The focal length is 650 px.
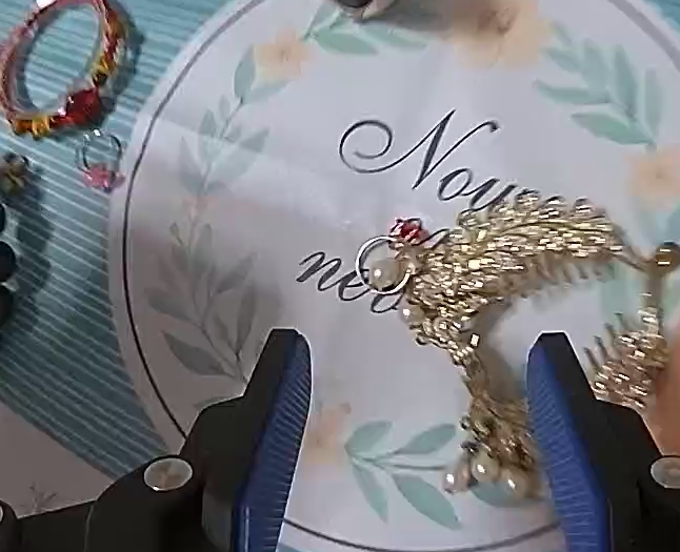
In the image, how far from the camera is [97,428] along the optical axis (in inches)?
8.07

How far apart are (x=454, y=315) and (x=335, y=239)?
42 mm

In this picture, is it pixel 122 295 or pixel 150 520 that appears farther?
pixel 122 295

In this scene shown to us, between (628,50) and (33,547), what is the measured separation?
0.638 feet

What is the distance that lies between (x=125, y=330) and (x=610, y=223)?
0.508 ft

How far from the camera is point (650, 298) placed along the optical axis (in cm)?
16.6

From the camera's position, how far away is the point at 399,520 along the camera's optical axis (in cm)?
17.7

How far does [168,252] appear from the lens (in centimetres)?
20.5

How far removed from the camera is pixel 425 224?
0.185m

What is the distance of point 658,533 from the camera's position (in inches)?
2.74

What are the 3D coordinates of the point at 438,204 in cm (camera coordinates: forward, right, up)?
(18.4, 2.8, 2.1)

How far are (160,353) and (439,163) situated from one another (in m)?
0.106

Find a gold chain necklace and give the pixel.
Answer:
(502, 282)

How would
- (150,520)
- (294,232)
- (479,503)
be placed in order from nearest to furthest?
(150,520) → (479,503) → (294,232)

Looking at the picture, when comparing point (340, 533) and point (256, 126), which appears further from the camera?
point (256, 126)

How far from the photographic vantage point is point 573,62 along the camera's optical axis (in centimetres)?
17.9

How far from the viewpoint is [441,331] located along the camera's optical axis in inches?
7.08

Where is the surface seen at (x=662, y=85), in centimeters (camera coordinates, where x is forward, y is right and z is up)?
(17.1, 9.7, 5.6)
